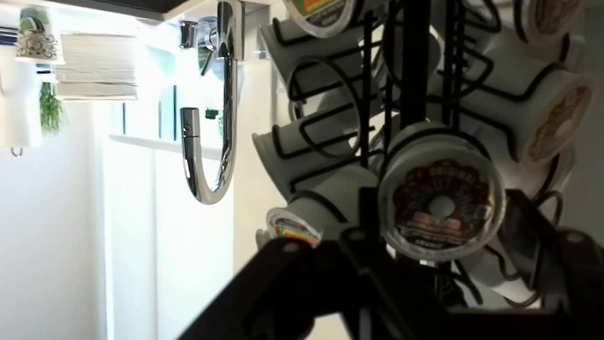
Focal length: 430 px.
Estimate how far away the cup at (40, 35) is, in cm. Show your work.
Physical size ≈ 12.0 cm
Edges: (39, 63), (42, 8)
Size in pixels = sqrt((42 - 39)^2 + (63 - 8)^2) = 55 px
Depth = focal length * physical size / size in pixels = 430 * 12.0 / 55 = 93.8 cm
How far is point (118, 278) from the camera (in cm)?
249.8
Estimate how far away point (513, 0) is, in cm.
18.0
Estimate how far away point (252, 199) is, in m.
1.001
